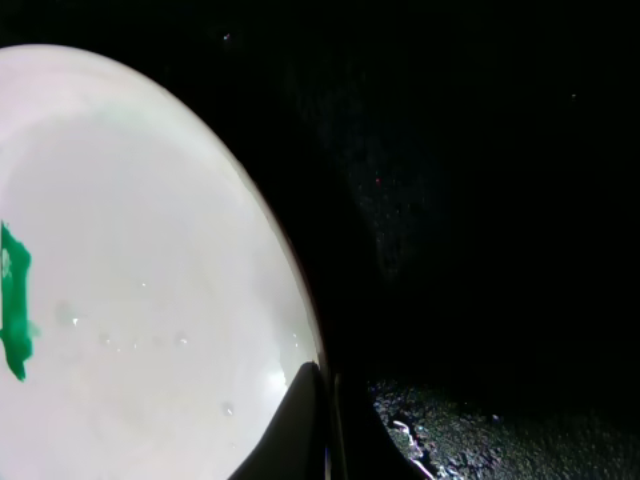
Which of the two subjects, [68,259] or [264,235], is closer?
[264,235]

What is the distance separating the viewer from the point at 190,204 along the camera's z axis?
121 millimetres

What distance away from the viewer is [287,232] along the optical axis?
0.372 ft

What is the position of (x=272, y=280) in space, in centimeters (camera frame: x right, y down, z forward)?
(-1.2, 1.1, 11.4)

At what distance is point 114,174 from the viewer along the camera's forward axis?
129 millimetres

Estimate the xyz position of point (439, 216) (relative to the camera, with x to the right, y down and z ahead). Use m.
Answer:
(0.027, -0.005, 0.100)

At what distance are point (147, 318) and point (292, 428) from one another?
0.08 meters

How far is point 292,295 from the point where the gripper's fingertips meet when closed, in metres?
0.03

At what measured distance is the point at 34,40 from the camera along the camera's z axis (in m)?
0.14

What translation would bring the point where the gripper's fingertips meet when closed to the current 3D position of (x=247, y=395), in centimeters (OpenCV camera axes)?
(-2.0, 0.9, 2.5)

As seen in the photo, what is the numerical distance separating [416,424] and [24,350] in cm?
13.7

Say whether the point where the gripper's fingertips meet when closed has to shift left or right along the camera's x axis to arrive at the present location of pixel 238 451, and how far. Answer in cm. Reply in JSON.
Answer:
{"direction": "left", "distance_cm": 2.3}

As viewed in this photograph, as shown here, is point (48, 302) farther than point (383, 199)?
Yes

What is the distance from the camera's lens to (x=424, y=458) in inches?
4.14

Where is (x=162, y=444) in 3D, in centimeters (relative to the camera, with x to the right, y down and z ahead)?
(-4.9, 6.3, 13.2)

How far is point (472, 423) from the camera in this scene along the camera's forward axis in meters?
0.10

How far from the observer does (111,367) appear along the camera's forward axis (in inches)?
5.41

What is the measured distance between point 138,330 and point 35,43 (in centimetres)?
10.0

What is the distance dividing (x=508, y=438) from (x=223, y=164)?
9.7cm

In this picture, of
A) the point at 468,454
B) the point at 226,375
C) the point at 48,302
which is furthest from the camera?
the point at 48,302

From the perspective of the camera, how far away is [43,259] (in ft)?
0.47

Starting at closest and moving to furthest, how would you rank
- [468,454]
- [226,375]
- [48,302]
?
[468,454] → [226,375] → [48,302]

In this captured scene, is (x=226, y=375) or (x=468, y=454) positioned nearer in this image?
(x=468, y=454)

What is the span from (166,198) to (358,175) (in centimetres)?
5.7

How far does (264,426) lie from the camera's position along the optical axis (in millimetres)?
119

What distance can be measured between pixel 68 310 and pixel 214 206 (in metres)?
0.07

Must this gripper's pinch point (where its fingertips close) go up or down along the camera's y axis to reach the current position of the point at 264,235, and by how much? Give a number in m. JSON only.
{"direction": "up", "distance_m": 0.036}
